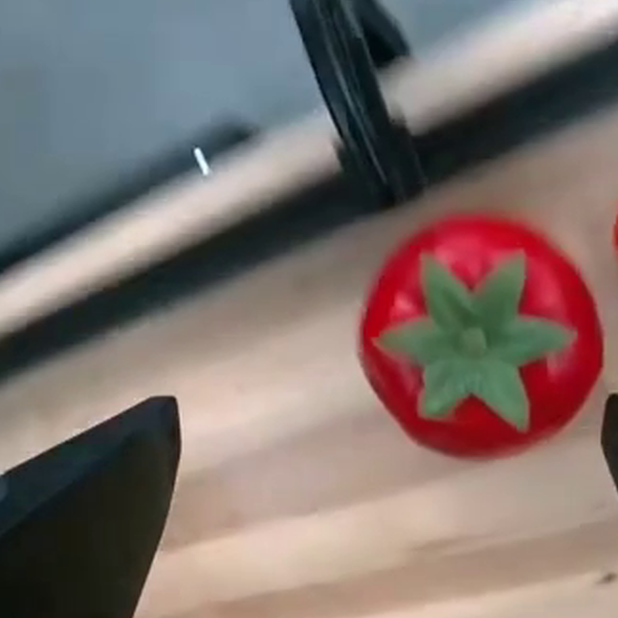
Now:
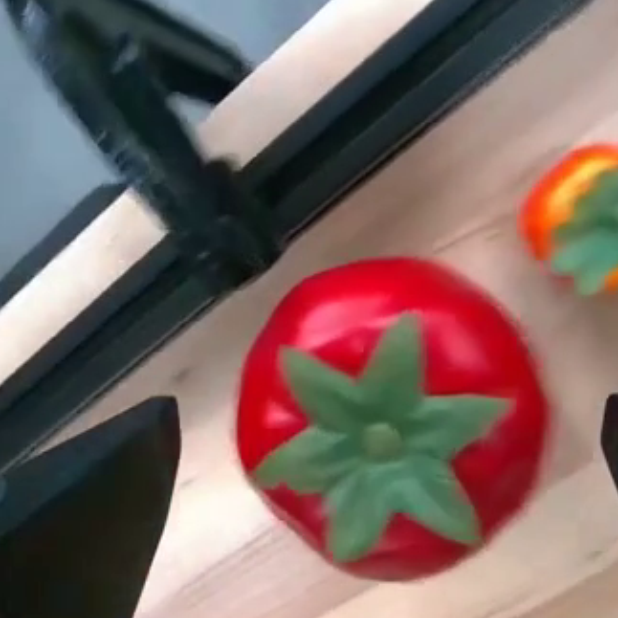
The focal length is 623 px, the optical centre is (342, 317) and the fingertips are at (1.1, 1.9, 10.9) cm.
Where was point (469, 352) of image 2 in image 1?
[555, 295]
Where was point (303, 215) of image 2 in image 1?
[440, 172]
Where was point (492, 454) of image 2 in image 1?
[552, 372]
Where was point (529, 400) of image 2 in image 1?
[588, 345]
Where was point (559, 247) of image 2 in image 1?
out of view
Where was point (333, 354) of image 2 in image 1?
[459, 270]
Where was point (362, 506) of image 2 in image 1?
[449, 382]
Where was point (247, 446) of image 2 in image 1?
[373, 322]
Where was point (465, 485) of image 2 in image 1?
[527, 388]
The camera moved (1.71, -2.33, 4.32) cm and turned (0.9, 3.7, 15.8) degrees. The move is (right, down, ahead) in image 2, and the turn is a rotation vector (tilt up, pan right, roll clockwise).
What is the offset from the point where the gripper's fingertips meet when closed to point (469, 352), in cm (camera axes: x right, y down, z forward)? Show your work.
Same point in image 1: (555, 295)
Lens distortion: small
Without the rotation = (555, 295) rotated by (-0.9, -3.7, -15.8) degrees = (499, 254)
Parallax in y = 254 - 352 = -98 px
Pixels from centre = 254 - 317 = -63 px
Depth = (focal length × move down - pixels from centre × move ahead) / parallax = (623 × (-2.33) - (-63) × 4.32) / (-98) = (-1451.59 - (-272.16)) / (-98) = -1179.43 / (-98) = 12.0 cm
Right of the camera = (x - centre x) × depth / focal length = (469 - 342) × 12.0 / 623 = 2.4 cm
Down from the camera = (y - centre y) × depth / focal length = (352 - 317) × 12.0 / 623 = 0.7 cm
From the fingertips = (right, down, depth) - fingertips = (2.4, 0.7, 12.0) - (1.1, 1.9, 10.9) = (1.3, -1.2, 1.1) cm
Would closing now pinch that exact spot? maybe
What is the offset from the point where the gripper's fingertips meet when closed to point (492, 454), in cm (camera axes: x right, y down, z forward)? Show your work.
Same point in image 1: (552, 372)
Lens distortion: small
Without the rotation = (552, 372) rotated by (-0.9, -3.7, -15.8) degrees = (517, 328)
Parallax in y = 328 - 454 = -126 px
Pixels from centre = 328 - 317 = 11 px
Depth = (focal length × move down - pixels from centre × move ahead) / parallax = (623 × (-2.33) - 11 × 4.32) / (-126) = (-1451.59 - 47.52) / (-126) = -1499.11 / (-126) = 11.9 cm
Right of the camera = (x - centre x) × depth / focal length = (492 - 342) × 11.9 / 623 = 2.9 cm
Down from the camera = (y - centre y) × depth / focal length = (454 - 317) × 11.9 / 623 = 2.6 cm
From the fingertips = (right, down, depth) - fingertips = (2.9, 2.6, 11.9) - (1.1, 1.9, 10.9) = (1.8, 0.7, 1.0) cm
Would closing now pinch that exact spot? maybe
